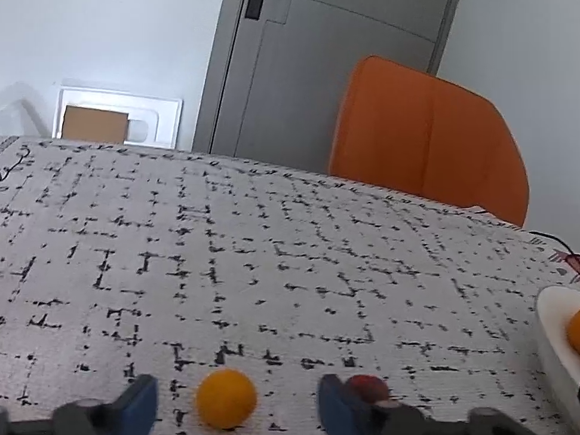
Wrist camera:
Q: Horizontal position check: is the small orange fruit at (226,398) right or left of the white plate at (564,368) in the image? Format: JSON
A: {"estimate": "left"}
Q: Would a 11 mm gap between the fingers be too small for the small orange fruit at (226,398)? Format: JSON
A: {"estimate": true}
